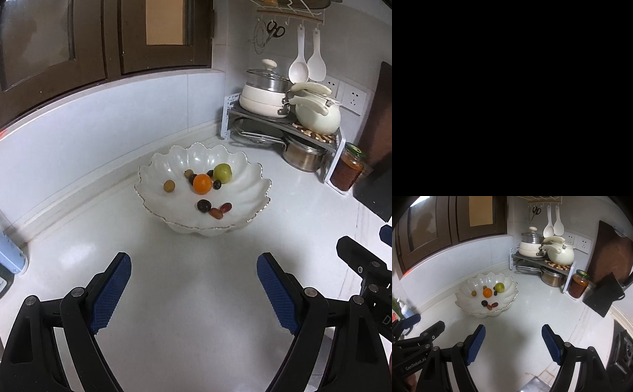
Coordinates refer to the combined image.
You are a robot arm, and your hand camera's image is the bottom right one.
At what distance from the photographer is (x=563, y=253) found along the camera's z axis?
38.3 centimetres

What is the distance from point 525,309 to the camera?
1.272 ft

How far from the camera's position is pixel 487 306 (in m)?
0.376

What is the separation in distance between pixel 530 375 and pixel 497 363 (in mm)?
108

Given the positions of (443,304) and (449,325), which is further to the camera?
(443,304)

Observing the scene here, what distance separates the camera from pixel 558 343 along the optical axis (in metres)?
0.068

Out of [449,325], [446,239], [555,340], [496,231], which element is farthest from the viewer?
[496,231]

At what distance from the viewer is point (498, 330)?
0.314 metres

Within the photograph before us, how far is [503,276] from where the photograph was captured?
482 mm

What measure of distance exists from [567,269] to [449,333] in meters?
0.635

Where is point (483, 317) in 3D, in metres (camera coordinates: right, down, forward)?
(-0.106, 0.081, 0.317)

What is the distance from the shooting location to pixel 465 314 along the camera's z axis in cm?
36.6

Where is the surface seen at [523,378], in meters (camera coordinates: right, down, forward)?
(0.032, 0.240, 0.184)

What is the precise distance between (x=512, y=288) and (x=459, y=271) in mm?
326

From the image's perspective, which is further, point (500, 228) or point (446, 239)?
point (500, 228)

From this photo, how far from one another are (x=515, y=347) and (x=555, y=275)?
40.1 cm

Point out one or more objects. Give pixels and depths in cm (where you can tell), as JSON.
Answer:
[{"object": "stove", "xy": [624, 347]}, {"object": "dark plum", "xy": [484, 303], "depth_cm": 37.9}, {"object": "white scalloped bowl", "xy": [506, 292], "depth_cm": 45.0}, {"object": "small yellow-brown fruit", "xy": [474, 293], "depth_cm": 43.4}, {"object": "green fruit", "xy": [499, 287], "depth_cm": 43.7}, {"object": "corner rack", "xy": [542, 260], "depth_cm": 49.2}]

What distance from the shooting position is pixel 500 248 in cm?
57.2
